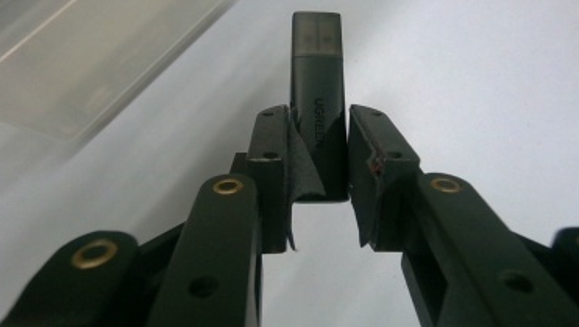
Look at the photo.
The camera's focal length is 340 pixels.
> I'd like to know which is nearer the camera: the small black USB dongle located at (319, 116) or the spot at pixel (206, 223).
the spot at pixel (206, 223)
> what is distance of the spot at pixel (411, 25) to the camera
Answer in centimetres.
18.9 cm
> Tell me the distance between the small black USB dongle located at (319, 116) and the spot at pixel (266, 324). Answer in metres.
0.102 m
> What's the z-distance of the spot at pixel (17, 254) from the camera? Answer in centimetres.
15.3 cm
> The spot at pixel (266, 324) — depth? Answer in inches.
6.0 in
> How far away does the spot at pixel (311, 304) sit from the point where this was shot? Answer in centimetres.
15.4 cm
